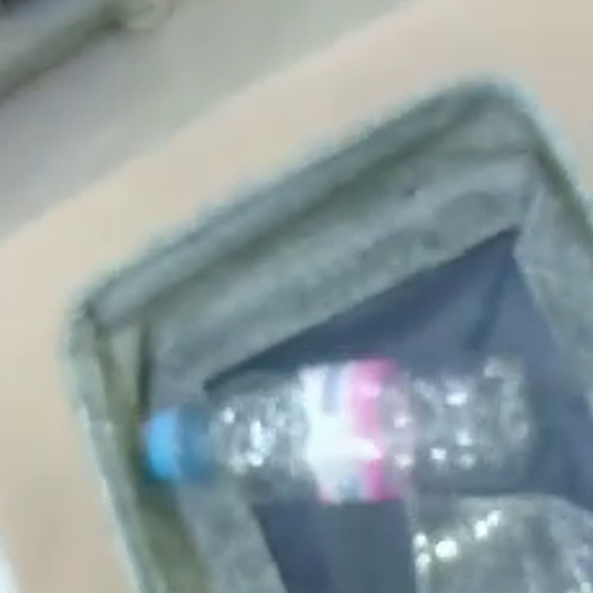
Edge to edge, the bottle at 364,431 spans 6 centimeters.
The maximum extent of the bottle at 364,431 is roughly 17 centimeters.
